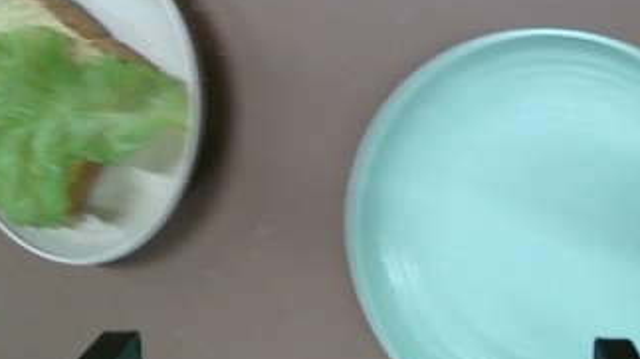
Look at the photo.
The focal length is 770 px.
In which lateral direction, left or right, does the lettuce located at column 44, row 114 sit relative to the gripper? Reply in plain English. The lateral correction needed for the lettuce located at column 44, row 114 is to the left.
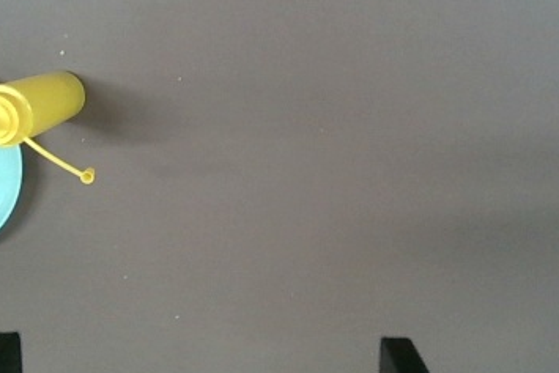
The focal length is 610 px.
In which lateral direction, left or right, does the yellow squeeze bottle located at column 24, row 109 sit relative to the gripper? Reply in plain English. The lateral correction needed for the yellow squeeze bottle located at column 24, row 109 is to the left.
